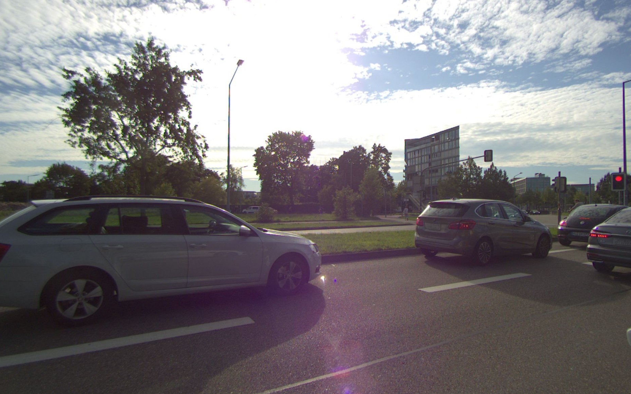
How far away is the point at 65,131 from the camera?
19.5 m

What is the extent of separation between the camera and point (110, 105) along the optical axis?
1855cm

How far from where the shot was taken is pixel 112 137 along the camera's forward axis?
19806mm

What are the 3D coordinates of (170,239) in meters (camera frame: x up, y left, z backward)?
(-0.53, 1.89, -4.40)

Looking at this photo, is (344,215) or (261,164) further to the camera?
(261,164)

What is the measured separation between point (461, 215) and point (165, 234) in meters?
6.40

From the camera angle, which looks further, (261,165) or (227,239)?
(261,165)

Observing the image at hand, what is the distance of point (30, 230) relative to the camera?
3761 mm

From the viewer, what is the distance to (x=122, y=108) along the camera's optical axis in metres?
17.6

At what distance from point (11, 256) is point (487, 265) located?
8.35 metres

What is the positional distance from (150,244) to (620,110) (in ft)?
99.2

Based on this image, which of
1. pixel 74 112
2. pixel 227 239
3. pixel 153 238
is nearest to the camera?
pixel 153 238

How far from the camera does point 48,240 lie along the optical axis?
3810mm

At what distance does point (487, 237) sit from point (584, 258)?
189cm

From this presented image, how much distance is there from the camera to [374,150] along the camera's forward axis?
7543cm

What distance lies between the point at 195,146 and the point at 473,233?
17995 millimetres

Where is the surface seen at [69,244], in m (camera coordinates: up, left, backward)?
(-0.53, 2.81, -3.86)

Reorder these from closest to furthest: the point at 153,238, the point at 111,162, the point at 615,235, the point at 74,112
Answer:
the point at 153,238 → the point at 615,235 → the point at 74,112 → the point at 111,162

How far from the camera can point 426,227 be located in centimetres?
830

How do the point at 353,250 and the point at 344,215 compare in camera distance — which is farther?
the point at 344,215

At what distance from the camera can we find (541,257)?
8.81m

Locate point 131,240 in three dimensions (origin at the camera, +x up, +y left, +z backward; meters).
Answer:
(-0.51, 2.26, -4.13)

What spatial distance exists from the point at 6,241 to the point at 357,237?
29.4 feet
